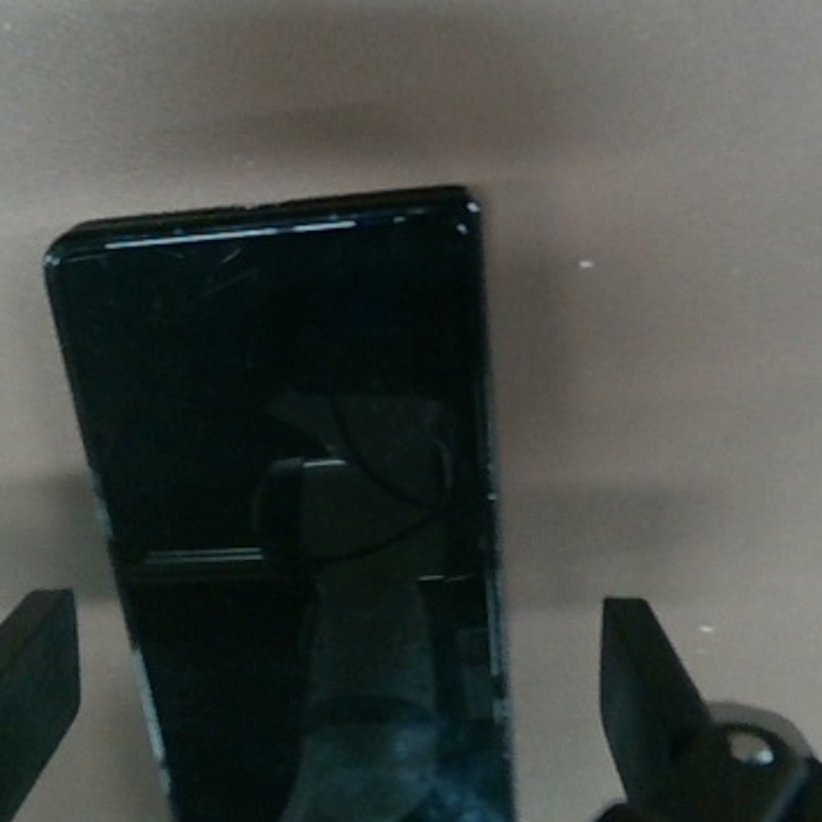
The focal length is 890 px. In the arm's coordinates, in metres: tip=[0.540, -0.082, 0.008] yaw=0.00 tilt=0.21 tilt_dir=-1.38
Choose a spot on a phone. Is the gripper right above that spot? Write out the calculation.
Phone: pixel (275, 360)
Where the gripper would land: (347, 618)
Offset right in the image: about -0.010 m
Offset up in the image: about 0.053 m
Image right, in the arm's axes = (cos(yaw), sin(yaw)) = (cos(0.00), sin(0.00)) = (1.000, 0.000)
Image up, in the arm's axes = (-sin(yaw), cos(yaw)) = (0.000, 1.000)
Move = offset right * image right + offset up * image up = -0.010 * (1.000, 0.000) + 0.053 * (0.000, 1.000) = (-0.010, 0.053) m
Target = tip + move = (0.540, -0.082) + (-0.010, 0.053) = (0.530, -0.029) m
Length of the move = sqrt((-0.010)^2 + 0.053^2) = 0.054 m
Lined up (within 0.02 m)? 0.054 >= 0.02, so no
